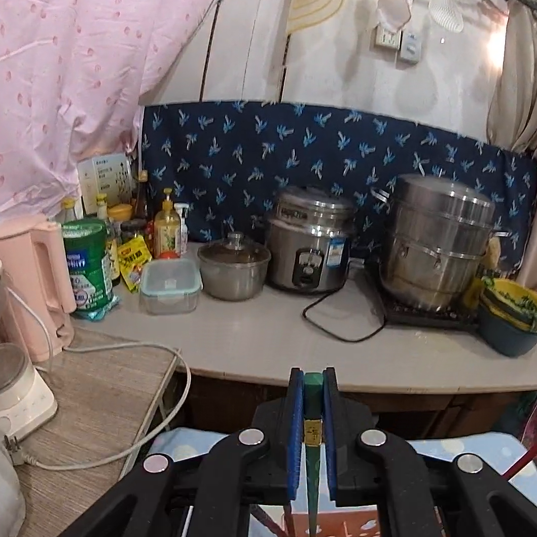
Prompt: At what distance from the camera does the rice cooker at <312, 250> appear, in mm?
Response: 771 mm

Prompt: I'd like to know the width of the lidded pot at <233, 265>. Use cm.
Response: 17.3 cm

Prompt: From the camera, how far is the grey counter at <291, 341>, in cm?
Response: 65.8 cm

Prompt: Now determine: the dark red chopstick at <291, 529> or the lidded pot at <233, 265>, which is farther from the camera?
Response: the lidded pot

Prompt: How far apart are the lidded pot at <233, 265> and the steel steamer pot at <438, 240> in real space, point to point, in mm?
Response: 487 mm

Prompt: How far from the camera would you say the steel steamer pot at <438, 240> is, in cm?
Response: 67.9 cm

